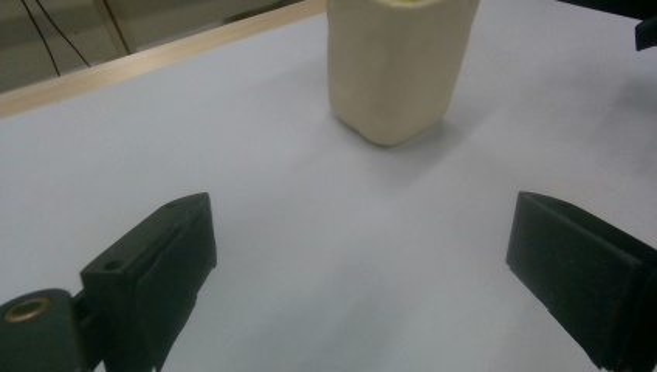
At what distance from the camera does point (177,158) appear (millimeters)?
257 mm.

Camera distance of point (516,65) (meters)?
It's 0.351 m away.

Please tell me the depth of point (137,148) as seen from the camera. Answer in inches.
Estimated at 10.5 in.

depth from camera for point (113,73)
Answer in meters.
The depth is 0.388 m.

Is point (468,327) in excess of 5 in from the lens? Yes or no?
yes

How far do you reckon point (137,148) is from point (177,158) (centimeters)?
Somewhere around 3.8 cm.

